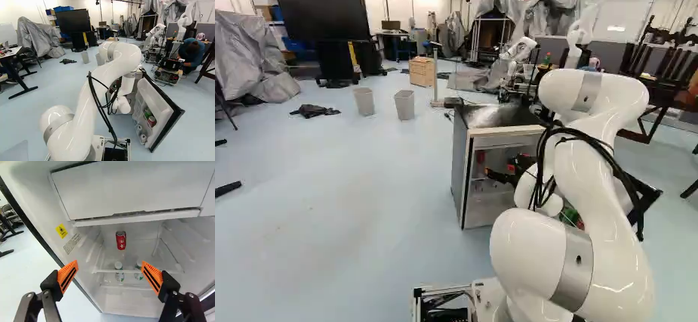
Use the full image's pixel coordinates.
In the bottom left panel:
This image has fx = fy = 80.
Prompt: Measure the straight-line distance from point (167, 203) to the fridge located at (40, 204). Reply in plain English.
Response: The Euclidean distance from point (167, 203) to the fridge located at (40, 204) measures 0.277 m.

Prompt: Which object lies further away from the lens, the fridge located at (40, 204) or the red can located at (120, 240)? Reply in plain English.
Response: Between the fridge located at (40, 204) and the red can located at (120, 240), the one lying at greater depth is the red can.

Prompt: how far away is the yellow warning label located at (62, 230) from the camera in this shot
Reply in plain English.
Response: The yellow warning label located at (62, 230) has a depth from the camera of 0.218 m.

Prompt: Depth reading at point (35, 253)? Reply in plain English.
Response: Along the camera's viewing axis, point (35, 253) is 1.314 m out.

